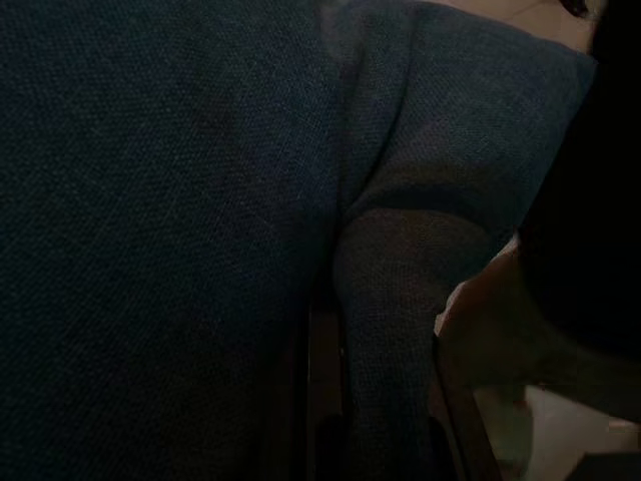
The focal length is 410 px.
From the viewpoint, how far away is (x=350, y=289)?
7.2 centimetres

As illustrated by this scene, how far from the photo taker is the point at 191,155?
0.063 meters

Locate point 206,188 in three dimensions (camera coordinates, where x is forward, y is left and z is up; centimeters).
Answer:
(6.4, 1.8, 0.7)

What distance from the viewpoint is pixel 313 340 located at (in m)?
0.071

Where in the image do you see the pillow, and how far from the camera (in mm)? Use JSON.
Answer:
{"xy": [390, 302], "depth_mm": 67}

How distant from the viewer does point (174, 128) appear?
6.3 centimetres

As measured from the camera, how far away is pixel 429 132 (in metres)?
0.088

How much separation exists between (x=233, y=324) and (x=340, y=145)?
0.137 feet

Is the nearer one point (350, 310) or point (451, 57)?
point (350, 310)

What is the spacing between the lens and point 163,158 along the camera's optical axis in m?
0.062

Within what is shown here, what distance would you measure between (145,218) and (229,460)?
0.131 ft

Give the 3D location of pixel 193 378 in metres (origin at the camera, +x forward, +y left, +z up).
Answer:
(0.063, 0.020, -0.022)

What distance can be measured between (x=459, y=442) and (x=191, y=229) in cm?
5.2

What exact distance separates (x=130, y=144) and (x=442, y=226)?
0.057 meters

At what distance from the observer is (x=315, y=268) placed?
8.1 centimetres

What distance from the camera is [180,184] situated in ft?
0.205

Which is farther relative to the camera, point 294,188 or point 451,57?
point 451,57
